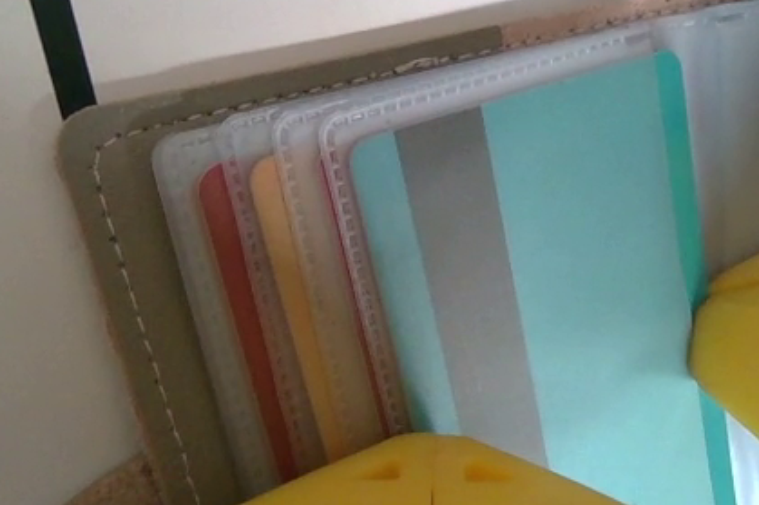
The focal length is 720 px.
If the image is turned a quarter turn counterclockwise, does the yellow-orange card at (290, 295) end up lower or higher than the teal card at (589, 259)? Lower
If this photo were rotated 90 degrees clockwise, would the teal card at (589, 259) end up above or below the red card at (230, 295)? Below
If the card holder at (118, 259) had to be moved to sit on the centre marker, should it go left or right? Right
